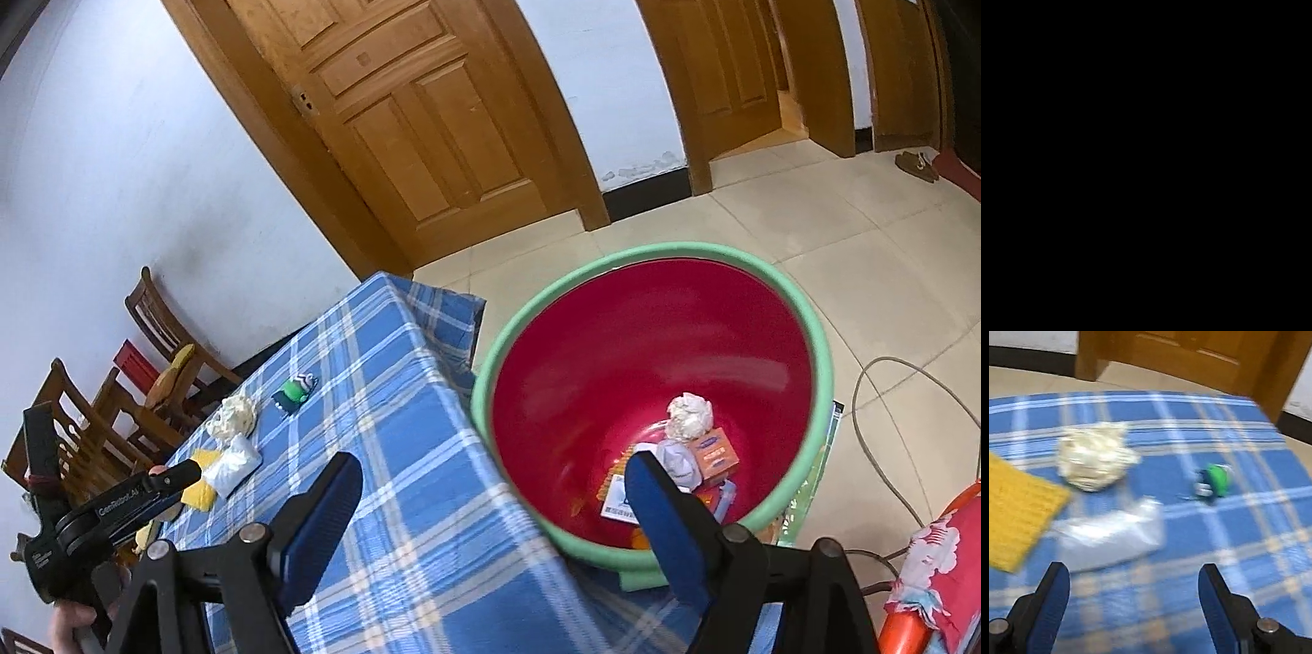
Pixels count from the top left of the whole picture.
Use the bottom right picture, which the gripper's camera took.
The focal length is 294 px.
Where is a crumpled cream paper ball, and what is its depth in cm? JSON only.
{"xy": [1096, 457], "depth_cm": 20.0}
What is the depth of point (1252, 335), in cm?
116.9
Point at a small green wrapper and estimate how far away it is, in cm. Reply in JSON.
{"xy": [1213, 479], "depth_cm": 23.3}
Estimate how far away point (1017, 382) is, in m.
1.264
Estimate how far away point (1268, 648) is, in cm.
6.4
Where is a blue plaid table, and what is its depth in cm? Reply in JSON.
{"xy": [1093, 632], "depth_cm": 16.3}
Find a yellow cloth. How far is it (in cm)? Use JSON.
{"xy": [1000, 508], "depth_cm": 19.1}
